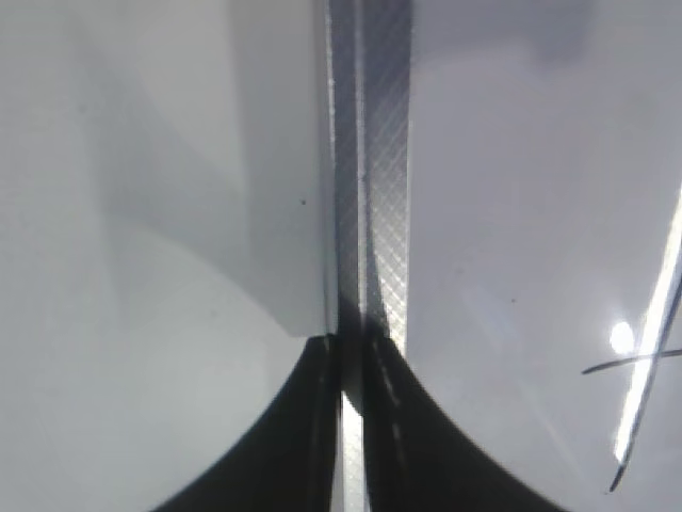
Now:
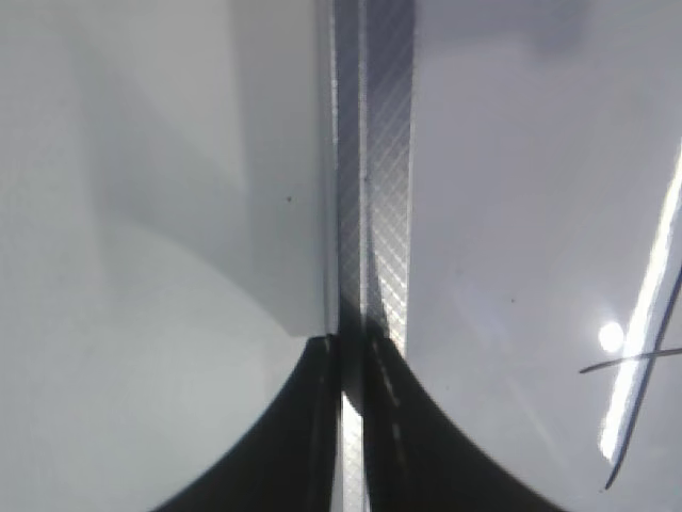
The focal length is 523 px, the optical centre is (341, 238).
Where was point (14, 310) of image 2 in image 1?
[25, 311]
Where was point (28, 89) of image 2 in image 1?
[38, 93]
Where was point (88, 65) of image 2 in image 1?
[97, 70]
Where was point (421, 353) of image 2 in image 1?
[422, 353]
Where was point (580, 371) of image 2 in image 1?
[582, 372]
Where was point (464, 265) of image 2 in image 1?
[469, 266]
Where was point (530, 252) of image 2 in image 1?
[536, 253]
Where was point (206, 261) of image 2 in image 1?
[213, 263]
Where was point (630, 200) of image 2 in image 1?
[637, 200]
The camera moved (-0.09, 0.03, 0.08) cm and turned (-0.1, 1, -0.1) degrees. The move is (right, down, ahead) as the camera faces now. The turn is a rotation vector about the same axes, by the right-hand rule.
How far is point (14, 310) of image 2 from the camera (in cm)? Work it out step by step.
Same point in image 1: (25, 311)
Lens distortion: small
With the camera's turn undone = (25, 311) rotated by (0.1, -1, 0.1) degrees = (12, 310)
Shift in x = 12 − 14 = -2 px, too small to triangulate
Depth by eye ≈ 13.2 cm
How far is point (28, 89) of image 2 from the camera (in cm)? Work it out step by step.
Same point in image 1: (38, 93)
Lens distortion: small
With the camera's turn undone = (38, 93) rotated by (0.1, -1, 0.1) degrees = (26, 90)
Shift in x = 26 − 28 = -2 px, too small to triangulate
Depth by eye ≈ 11.4 cm
